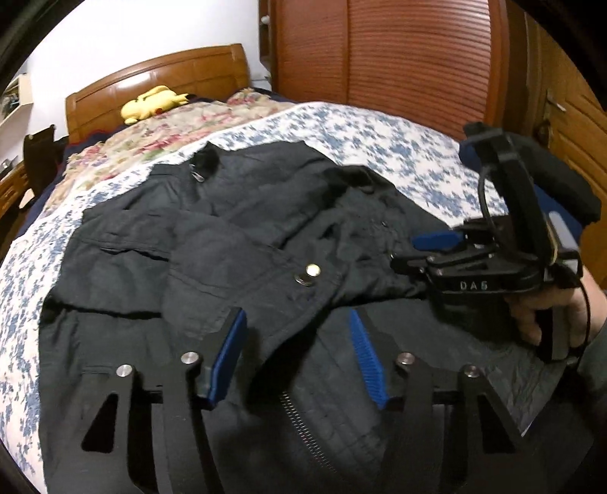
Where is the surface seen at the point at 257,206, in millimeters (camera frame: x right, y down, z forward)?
(-45, -56, 259)

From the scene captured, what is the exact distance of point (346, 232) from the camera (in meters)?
0.220

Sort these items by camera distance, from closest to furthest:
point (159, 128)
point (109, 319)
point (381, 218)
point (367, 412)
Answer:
point (367, 412) < point (109, 319) < point (381, 218) < point (159, 128)

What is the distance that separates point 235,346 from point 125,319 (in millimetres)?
160

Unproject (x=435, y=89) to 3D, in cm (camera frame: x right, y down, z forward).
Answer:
(44.4, -53.4, 51.2)

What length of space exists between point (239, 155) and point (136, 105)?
1220mm

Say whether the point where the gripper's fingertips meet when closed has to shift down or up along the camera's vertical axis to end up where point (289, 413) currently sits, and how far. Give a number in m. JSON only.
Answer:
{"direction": "down", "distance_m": 0.063}

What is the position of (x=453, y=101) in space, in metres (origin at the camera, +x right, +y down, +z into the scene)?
(0.481, -0.477, 0.484)

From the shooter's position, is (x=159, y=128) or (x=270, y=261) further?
(x=159, y=128)

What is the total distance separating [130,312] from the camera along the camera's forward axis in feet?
0.574

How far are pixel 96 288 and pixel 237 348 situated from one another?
215 mm

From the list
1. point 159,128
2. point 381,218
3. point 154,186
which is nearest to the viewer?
point 381,218

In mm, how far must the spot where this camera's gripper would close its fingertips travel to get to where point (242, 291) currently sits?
61

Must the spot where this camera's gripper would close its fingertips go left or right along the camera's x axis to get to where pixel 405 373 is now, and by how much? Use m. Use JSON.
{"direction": "right", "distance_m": 0.038}

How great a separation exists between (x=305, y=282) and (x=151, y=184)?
1.191ft

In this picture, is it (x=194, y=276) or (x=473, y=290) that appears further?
(x=194, y=276)

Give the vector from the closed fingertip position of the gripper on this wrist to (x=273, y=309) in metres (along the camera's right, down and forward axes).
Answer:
(-0.017, 0.003, 0.033)

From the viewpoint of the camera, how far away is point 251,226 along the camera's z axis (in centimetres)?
24.6

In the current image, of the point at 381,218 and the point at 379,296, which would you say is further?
the point at 381,218

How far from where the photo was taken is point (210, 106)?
3.466 ft

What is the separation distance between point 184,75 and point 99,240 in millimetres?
1530

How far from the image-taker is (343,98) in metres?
0.867

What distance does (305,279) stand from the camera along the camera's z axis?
0.612 feet

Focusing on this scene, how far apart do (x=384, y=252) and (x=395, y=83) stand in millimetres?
799

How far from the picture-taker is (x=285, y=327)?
15.2cm

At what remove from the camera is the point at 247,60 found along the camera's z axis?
4.201 ft

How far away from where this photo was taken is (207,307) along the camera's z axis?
162 mm
